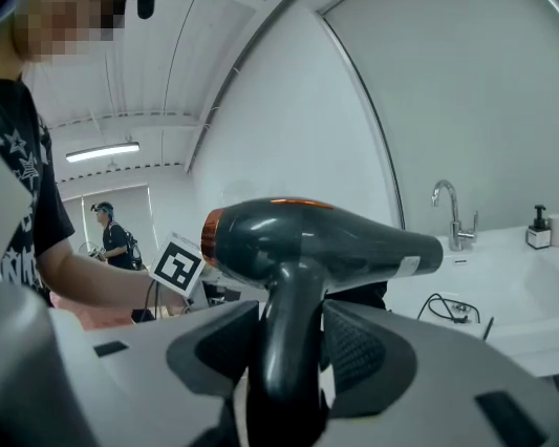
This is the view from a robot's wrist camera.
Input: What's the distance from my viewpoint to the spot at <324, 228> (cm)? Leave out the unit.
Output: 10
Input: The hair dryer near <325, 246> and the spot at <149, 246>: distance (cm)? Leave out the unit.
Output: 427
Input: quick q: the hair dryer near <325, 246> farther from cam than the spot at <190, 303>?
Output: no
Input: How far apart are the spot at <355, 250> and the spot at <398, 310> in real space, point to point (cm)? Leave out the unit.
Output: 58
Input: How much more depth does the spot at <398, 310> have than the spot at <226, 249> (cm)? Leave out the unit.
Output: 33
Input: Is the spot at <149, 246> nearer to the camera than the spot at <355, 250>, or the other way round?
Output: spot at <355, 250>
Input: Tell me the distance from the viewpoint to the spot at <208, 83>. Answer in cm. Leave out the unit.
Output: 155
